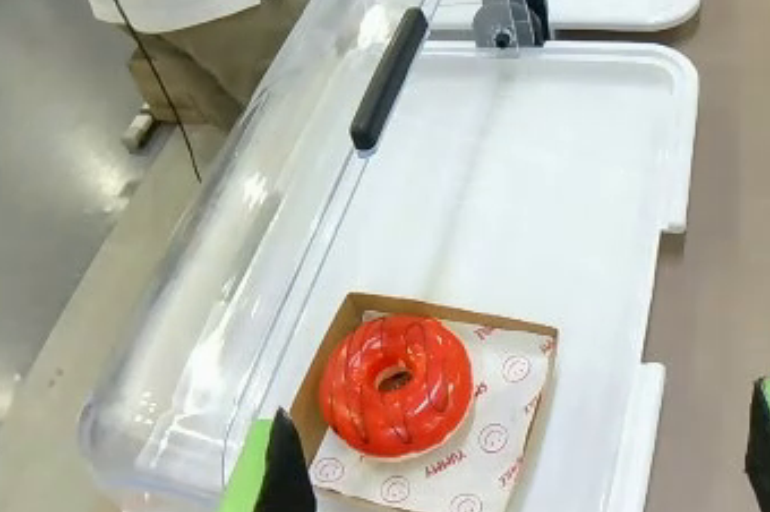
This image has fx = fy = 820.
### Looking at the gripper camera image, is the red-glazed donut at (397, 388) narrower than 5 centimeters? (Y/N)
N

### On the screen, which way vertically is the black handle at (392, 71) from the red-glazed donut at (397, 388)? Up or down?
up

